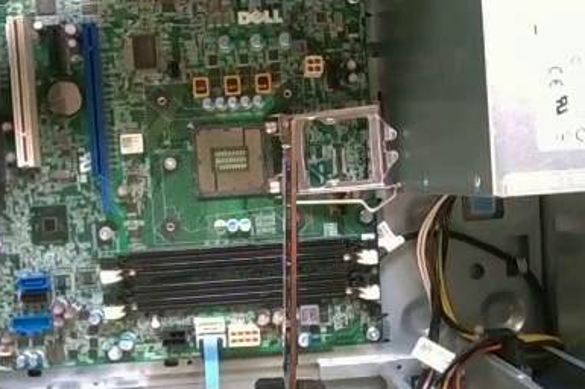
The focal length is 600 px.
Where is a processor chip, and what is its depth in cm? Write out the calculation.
Location: (233, 167)
Endpoints: (229, 126), (232, 193)
Size in the image = √((232 - 229)² + (193 - 126)²) = 67 px
Real size ≈ 4.0 cm
Depth = focal length × real size / size in the image = 600 × 4.0 / 67 = 35.8 cm
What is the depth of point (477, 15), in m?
0.224
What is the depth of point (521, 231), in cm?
37.8
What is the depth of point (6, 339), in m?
0.351
